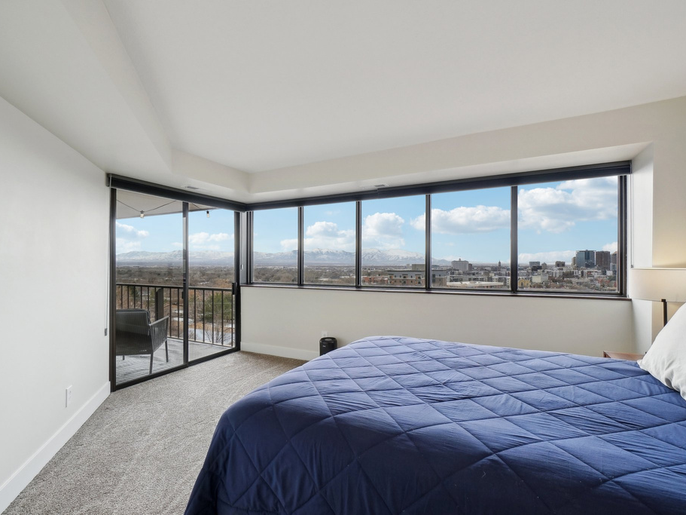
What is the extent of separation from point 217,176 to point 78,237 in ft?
5.34

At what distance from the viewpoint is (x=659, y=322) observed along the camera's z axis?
2624 millimetres

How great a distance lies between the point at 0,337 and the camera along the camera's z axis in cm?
177

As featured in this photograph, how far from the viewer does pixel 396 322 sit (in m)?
3.97

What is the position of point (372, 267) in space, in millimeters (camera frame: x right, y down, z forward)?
(393, 131, 4463)

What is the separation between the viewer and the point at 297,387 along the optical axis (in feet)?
5.34

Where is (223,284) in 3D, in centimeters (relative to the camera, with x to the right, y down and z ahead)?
(-178, 40, 490)

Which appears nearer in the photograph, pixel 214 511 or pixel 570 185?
pixel 214 511

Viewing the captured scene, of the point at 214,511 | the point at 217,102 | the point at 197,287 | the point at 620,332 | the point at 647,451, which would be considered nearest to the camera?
the point at 647,451

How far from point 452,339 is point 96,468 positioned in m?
3.22

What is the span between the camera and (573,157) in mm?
2988

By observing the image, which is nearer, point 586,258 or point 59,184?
point 59,184

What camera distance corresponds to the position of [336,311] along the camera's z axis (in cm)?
432

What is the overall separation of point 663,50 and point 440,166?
5.57ft

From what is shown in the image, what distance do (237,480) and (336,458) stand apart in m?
0.52

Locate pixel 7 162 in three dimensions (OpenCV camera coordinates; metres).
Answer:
(-1.88, -0.53, 1.84)

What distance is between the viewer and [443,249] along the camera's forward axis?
4.01m

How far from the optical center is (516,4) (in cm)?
159

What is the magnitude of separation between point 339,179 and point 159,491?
3196 millimetres

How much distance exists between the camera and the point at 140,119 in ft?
7.11

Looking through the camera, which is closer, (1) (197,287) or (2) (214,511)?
(2) (214,511)

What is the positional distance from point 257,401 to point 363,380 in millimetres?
540

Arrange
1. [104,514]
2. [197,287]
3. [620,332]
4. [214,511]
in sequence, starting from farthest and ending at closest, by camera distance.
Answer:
[197,287], [620,332], [104,514], [214,511]
